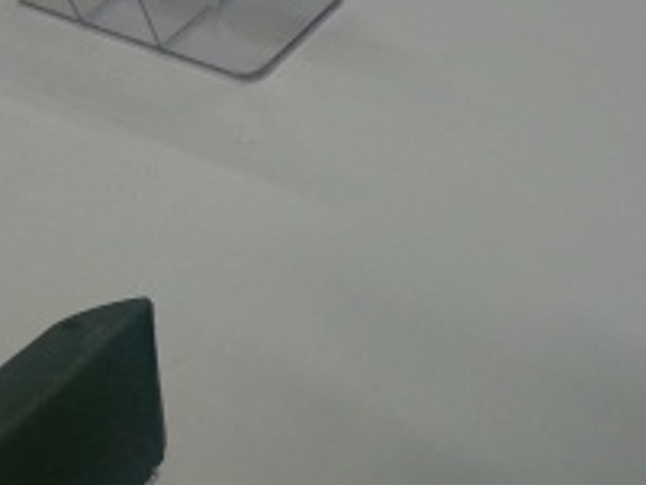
| deeper object, pixel (618, 232) vs pixel (432, 78) | pixel (432, 78) |
| measured depth of pixel (17, 65) | 27.5 cm |
| pixel (564, 293) ↔ pixel (535, 184) distance | 3.8 cm |
| distance camera to pixel (535, 184) | 19.5 cm |
